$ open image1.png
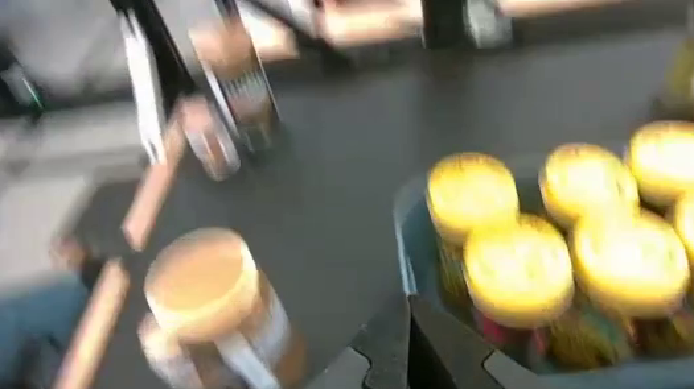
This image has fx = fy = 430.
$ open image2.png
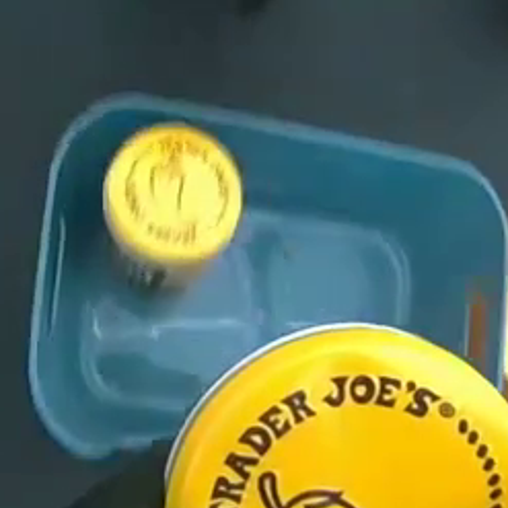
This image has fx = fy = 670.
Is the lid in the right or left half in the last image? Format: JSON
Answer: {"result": "left"}
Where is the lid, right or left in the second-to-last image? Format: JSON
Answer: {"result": "right"}
